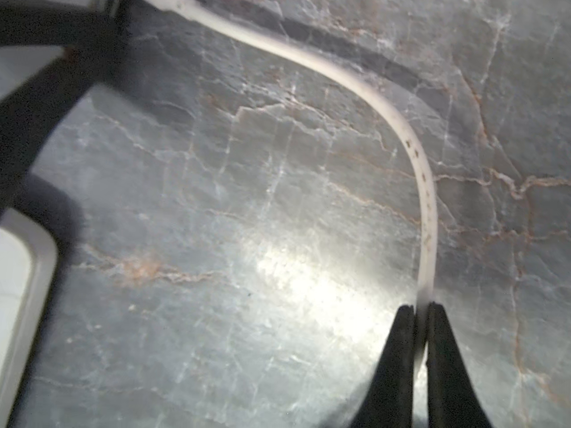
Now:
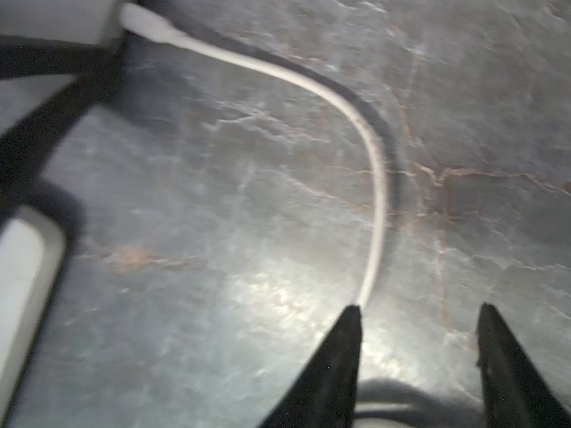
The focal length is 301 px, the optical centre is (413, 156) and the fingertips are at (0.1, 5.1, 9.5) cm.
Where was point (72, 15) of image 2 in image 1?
out of view
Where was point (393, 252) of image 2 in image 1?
[458, 276]
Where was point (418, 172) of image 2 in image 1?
[493, 180]
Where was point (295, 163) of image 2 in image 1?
[337, 164]
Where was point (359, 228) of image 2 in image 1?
[415, 246]
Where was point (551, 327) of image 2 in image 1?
out of view
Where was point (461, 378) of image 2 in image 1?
[534, 425]
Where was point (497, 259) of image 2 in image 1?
out of view
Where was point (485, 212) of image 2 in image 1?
out of view
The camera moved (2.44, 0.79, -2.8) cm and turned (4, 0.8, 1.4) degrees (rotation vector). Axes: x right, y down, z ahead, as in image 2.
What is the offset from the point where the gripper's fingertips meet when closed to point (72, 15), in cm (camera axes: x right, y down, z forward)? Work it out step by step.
Same point in image 1: out of view, so can't triangulate
Depth by eye ≈ 12.5 cm
Right of the camera ≈ -14.3 cm
Down from the camera ≈ -5.5 cm
Offset = (right, down, depth) - fingertips = (-14.3, -5.5, 12.5) - (0.1, 5.1, 9.5) = (-14.4, -10.6, 3.0) cm
Would the fingertips close on that exact spot? no
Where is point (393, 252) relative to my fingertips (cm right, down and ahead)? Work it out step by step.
Same point in image 1: (458, 276)
Lens distortion: small
With the camera's turn undone = (458, 276) rotated by (-4, -0.8, -1.4) degrees = (458, 300)
Disparity in x = 458 - 393 = 65 px
Pixels from centre = 458 - 413 = 45 px
Depth = (focal length × move right - pixels from centre × move ahead) / disparity = (301 × 2.44 - 45 × (-2.8)) / 65 = (734.44 - (-126)) / 65 = 860.44 / 65 = 13.2 cm
Right of the camera ≈ -0.9 cm
Down from the camera ≈ 3.9 cm
Offset = (right, down, depth) - fingertips = (-0.9, 3.9, 13.2) - (0.1, 5.1, 9.5) = (-1.0, -1.2, 3.7) cm
Would the fingertips close on that exact spot? no
